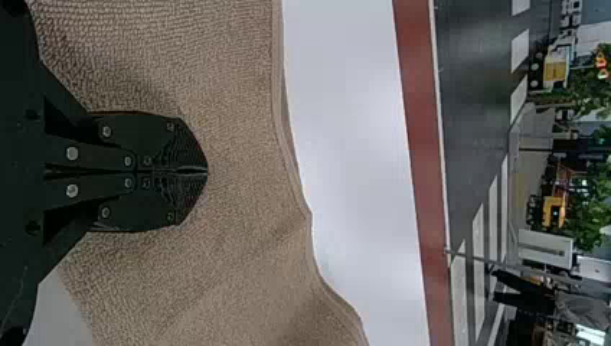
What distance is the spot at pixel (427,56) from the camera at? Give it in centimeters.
237.5cm
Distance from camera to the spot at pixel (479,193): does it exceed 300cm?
Yes
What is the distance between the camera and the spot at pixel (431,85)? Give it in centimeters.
248.4cm
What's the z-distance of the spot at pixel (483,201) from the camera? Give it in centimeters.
404.0cm
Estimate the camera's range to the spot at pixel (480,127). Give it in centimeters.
368.7cm
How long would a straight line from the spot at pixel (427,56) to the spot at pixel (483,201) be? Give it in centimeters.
250.6cm
